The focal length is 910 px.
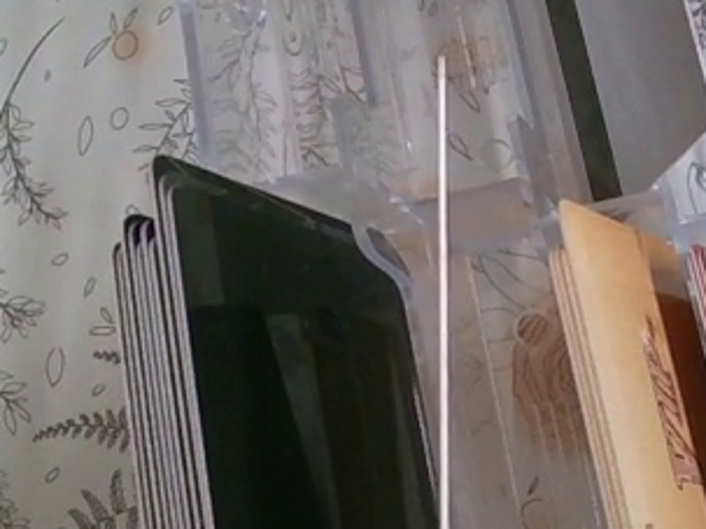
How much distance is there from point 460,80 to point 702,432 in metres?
0.12

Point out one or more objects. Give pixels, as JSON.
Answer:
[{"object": "thin card", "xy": [446, 383]}]

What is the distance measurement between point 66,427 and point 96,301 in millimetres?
35

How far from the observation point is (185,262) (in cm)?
11.1

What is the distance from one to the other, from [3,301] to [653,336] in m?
0.19

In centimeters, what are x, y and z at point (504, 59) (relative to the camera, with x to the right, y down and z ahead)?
(4.0, -5.3, 24.3)

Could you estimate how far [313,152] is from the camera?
0.25 metres

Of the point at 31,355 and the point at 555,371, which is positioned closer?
the point at 555,371

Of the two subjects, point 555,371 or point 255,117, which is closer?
point 555,371

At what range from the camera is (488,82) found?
243 mm

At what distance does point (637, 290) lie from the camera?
0.16m

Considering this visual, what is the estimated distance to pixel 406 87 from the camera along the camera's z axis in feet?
0.82

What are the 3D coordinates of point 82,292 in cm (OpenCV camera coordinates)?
(-7.5, 0.8, 26.0)

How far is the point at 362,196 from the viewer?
0.778ft

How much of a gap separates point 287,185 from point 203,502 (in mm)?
153

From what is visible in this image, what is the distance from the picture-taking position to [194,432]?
102 mm

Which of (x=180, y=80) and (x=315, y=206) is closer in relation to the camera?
(x=315, y=206)

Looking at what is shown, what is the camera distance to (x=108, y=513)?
239mm
